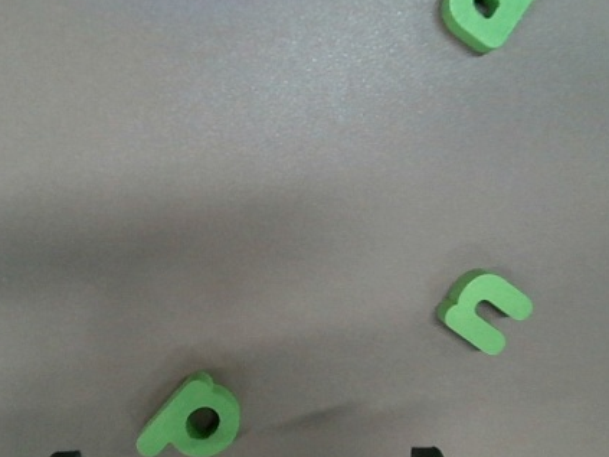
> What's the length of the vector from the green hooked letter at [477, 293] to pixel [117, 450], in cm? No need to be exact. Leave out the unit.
13
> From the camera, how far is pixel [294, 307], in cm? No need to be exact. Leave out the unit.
18
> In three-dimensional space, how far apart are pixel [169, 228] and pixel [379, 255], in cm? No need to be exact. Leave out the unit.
7
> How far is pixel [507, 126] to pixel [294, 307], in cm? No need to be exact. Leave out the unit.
9
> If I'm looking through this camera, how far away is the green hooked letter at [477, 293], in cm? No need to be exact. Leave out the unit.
18
